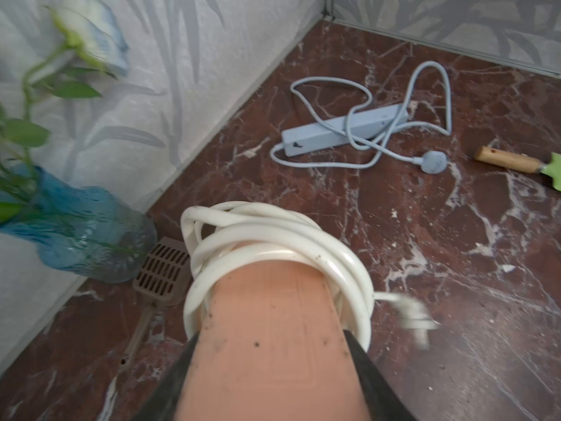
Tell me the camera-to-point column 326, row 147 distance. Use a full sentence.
The distance between the lens and point column 326, row 147 is 46.3 cm.
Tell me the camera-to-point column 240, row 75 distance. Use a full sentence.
The distance between the lens and point column 240, row 75 is 56.0 cm.
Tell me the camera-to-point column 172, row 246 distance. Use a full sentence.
The distance between the lens and point column 172, row 246 is 41.3 cm.
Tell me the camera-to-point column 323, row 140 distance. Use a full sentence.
The distance between the lens and point column 323, row 140 is 44.7 cm.
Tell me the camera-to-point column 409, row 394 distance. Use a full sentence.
The distance between the lens and point column 409, row 394 is 30.1 cm.
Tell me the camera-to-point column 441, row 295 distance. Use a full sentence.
The distance between the lens and point column 441, row 295 is 34.1 cm.
